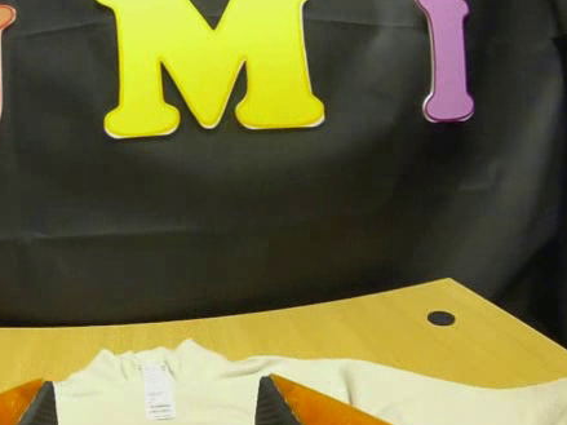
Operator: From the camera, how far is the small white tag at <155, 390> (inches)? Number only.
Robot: 18.4
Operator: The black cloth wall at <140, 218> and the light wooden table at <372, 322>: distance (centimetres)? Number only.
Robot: 44.9
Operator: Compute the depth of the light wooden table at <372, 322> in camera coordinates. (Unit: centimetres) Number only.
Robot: 69.9
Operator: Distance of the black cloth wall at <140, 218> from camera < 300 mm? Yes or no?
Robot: No.
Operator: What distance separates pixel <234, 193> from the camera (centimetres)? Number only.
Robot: 67.8
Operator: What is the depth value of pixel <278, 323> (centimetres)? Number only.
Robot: 68.8
